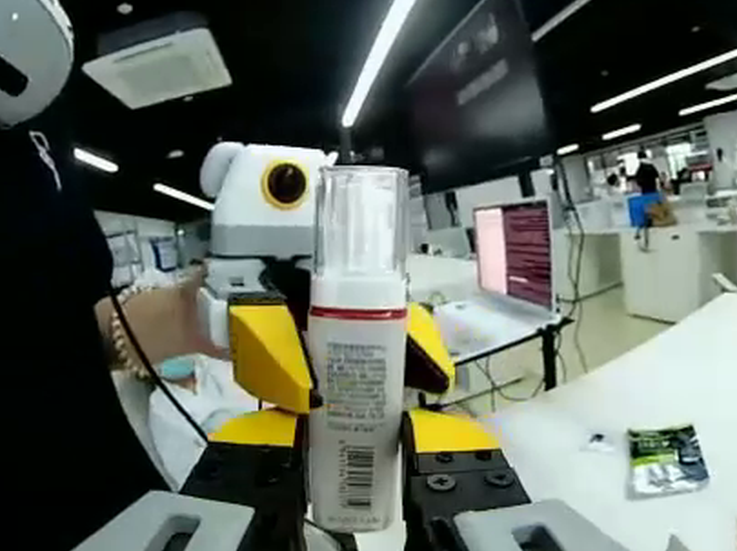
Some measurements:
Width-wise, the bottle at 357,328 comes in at 0.026 m.
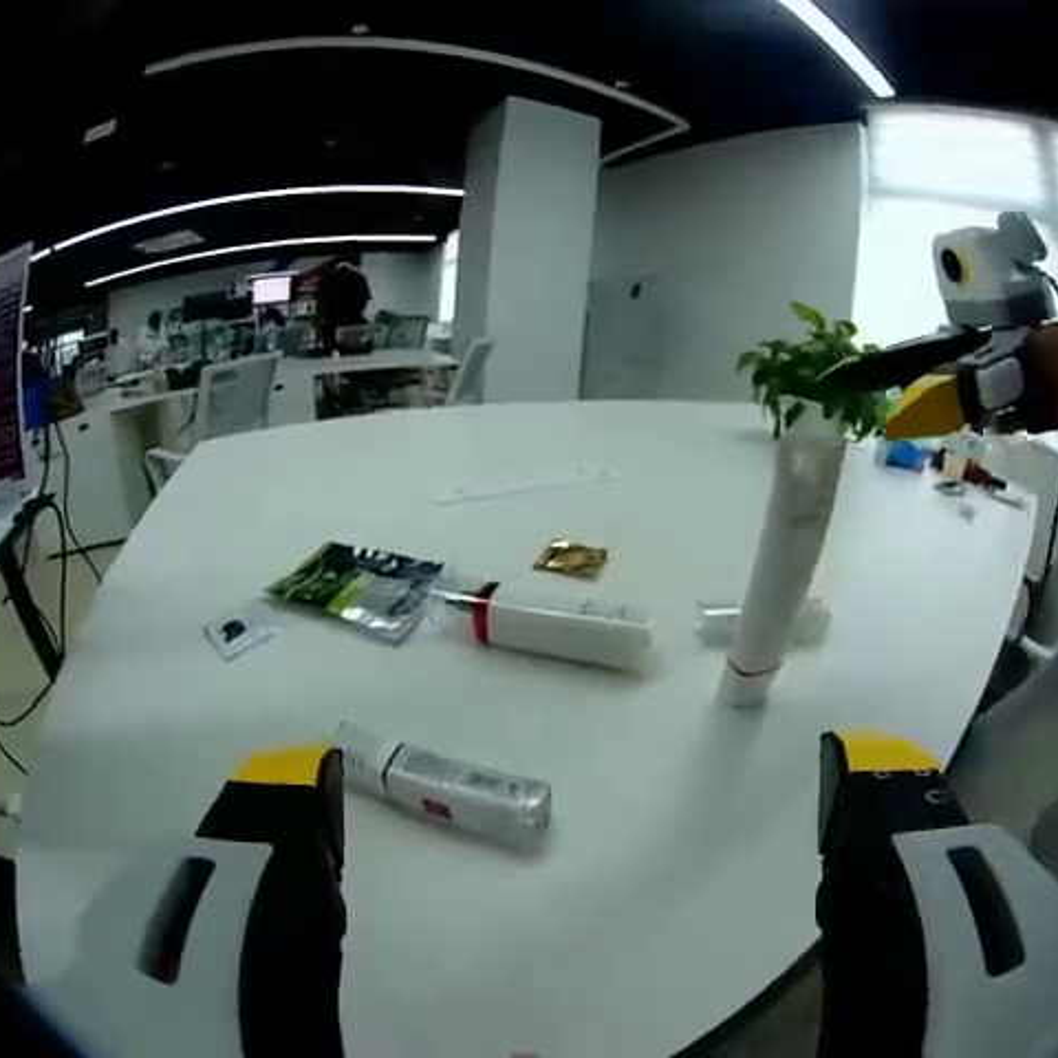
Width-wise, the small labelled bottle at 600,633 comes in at 0.043 m.
